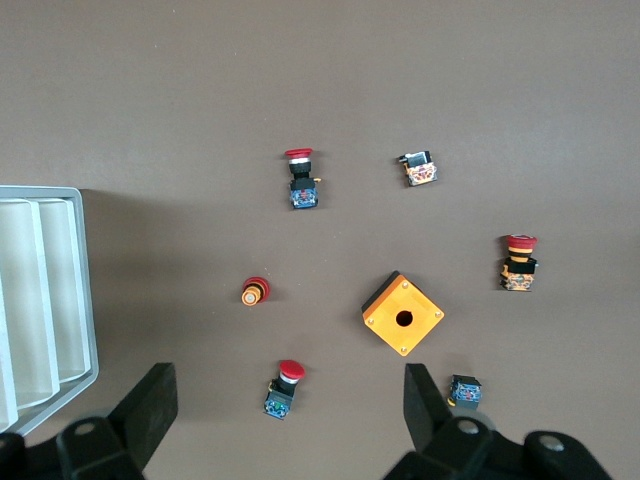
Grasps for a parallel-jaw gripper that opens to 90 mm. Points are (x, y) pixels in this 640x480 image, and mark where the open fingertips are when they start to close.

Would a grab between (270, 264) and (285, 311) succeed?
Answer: No

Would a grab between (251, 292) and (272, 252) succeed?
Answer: No

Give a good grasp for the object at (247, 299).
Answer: [[249, 268], [260, 316]]

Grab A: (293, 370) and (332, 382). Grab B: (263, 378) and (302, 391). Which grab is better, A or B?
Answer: B

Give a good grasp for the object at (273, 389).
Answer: [[265, 377], [301, 392]]

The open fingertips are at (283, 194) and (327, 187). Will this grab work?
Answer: Yes

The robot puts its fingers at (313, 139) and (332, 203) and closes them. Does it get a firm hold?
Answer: No

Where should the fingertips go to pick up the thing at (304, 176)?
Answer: [[290, 147], [313, 210]]

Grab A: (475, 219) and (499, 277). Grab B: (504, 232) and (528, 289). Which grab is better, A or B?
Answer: B

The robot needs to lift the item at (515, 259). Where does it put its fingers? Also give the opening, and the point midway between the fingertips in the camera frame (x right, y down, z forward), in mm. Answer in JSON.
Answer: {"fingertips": [[495, 267], [533, 255]], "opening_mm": 55, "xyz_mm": [268, 24, 539]}

